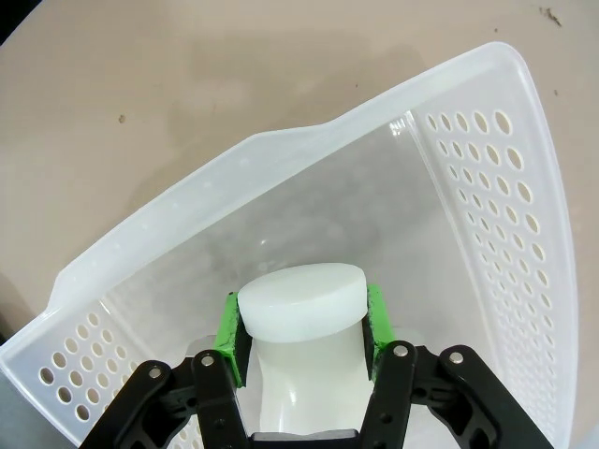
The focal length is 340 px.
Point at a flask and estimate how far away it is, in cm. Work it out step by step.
Position in the image: (301, 293)
Edge pixels: (257, 355), (363, 343)
Size in the image = √((363 − 257)² + (355 − 343)²) = 107 px
Actual size ≈ 4.3 cm
Depth = focal length × actual size ÷ size in the image = 340 × 4.3 ÷ 107 = 13.7 cm
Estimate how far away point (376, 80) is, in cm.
13.7
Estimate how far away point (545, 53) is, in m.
0.131
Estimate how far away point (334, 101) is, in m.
0.139
